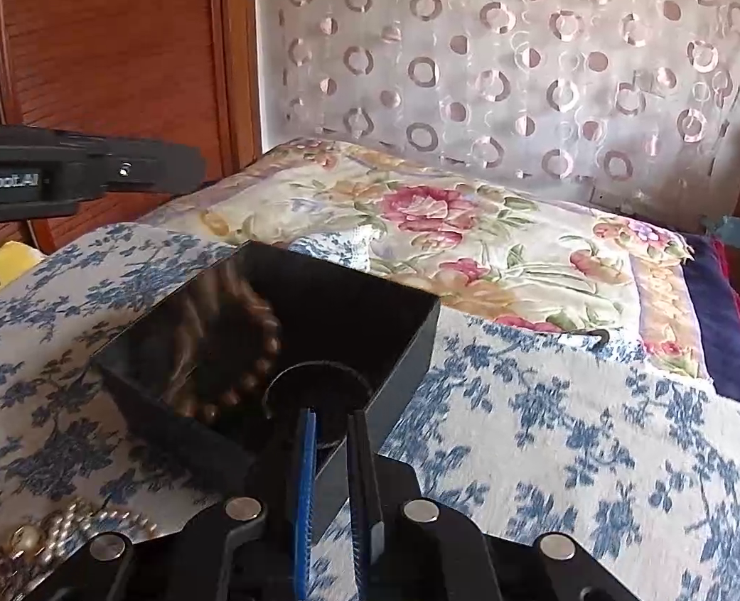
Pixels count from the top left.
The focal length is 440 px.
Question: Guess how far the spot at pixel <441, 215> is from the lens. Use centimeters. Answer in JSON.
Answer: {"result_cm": 111.7}

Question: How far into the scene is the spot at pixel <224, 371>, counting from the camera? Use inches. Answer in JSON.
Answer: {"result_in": 9.4}

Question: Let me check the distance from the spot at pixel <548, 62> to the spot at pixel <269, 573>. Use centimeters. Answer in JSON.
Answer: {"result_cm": 203.8}

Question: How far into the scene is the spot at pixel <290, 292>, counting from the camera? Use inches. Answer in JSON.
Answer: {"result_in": 10.4}

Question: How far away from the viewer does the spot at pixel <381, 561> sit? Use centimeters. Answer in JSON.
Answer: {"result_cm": 6.9}

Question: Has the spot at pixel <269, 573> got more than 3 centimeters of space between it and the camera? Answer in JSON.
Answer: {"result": true}

